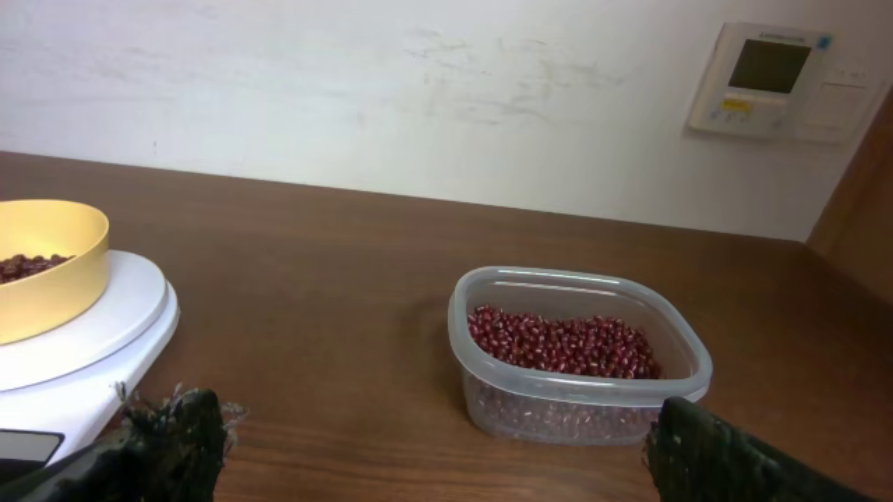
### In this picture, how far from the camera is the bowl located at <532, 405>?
approximately 26.3 cm

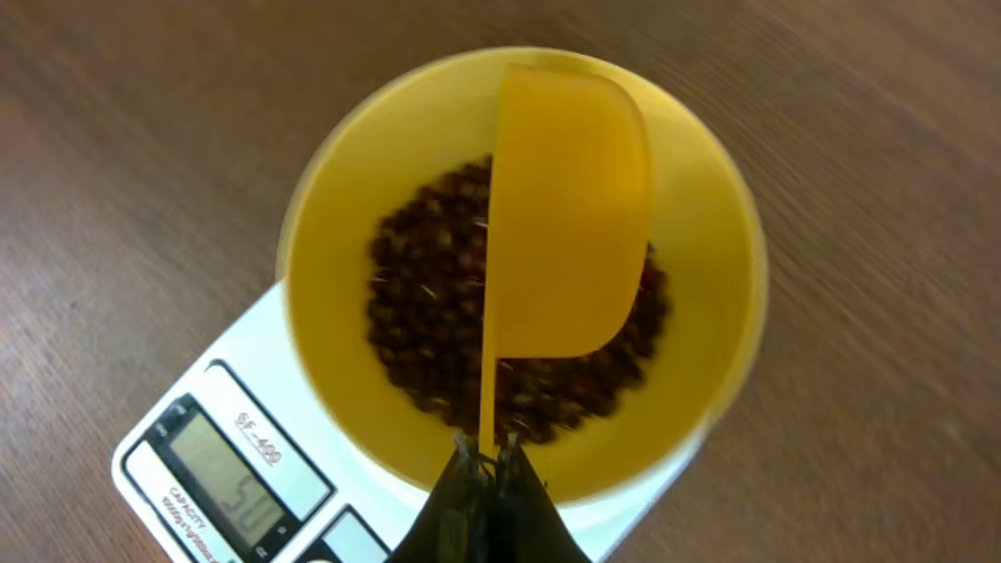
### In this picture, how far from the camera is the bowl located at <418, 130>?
approximately 15.4 cm

